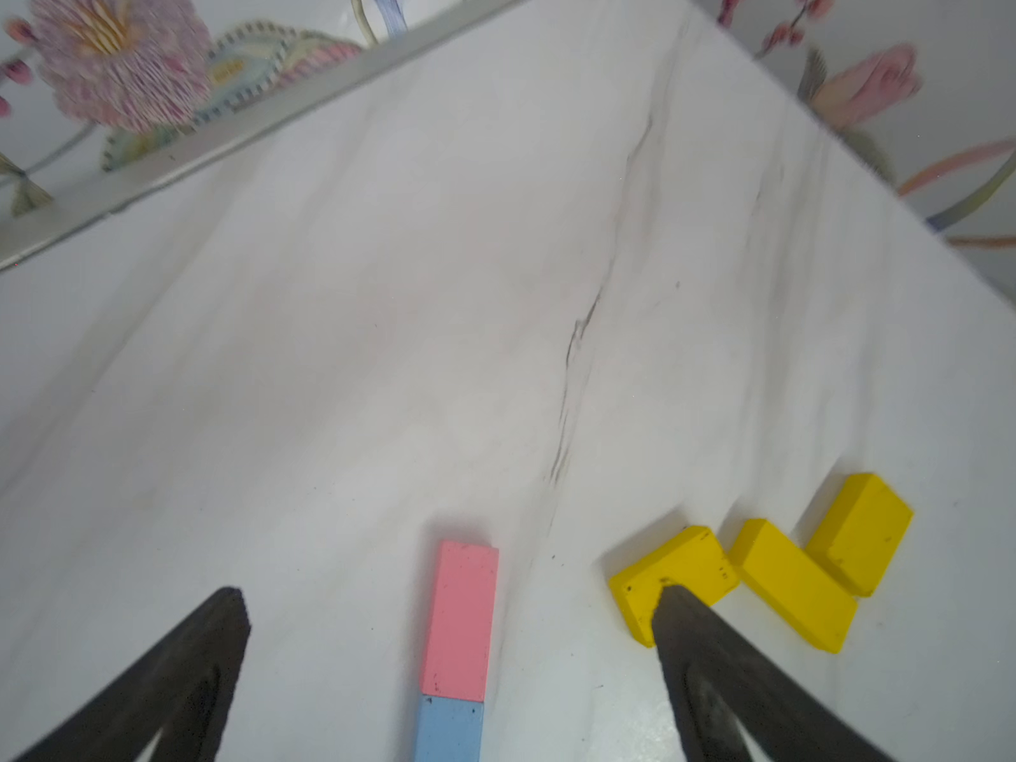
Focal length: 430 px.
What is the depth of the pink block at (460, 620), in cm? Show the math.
Real span ≈ 2.9 cm
Endpoints: (429, 617), (491, 624)
Apparent span = √((491 − 429)² + (624 − 617)²) = 62 px
Distance from the camera = focal length × real span ÷ apparent span = 430 × 2.9 ÷ 62 = 20.1 cm
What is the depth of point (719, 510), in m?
0.244
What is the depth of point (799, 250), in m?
0.306
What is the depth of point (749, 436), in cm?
25.9
